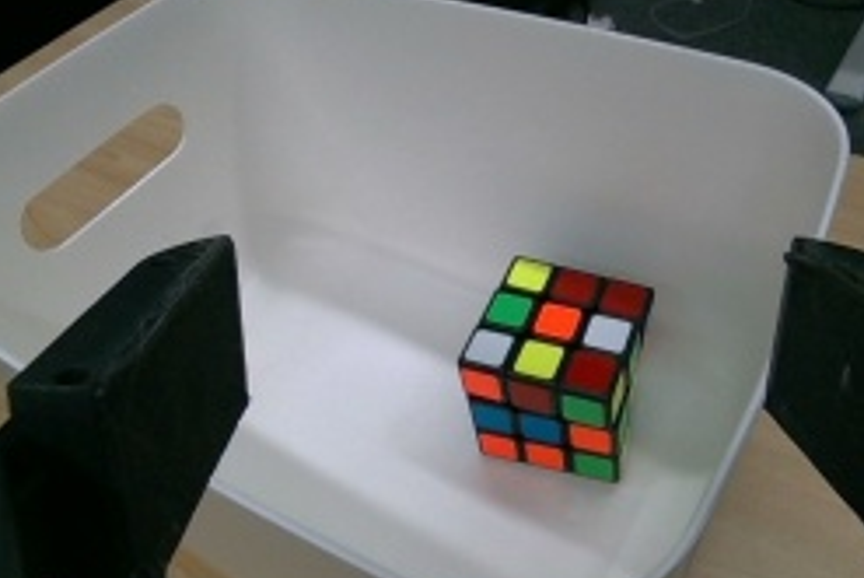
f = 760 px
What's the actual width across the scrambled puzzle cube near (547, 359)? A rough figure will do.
0.06m
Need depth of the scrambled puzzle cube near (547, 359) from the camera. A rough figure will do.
0.27m
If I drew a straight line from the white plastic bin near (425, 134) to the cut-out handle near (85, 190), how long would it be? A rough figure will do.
0.26m
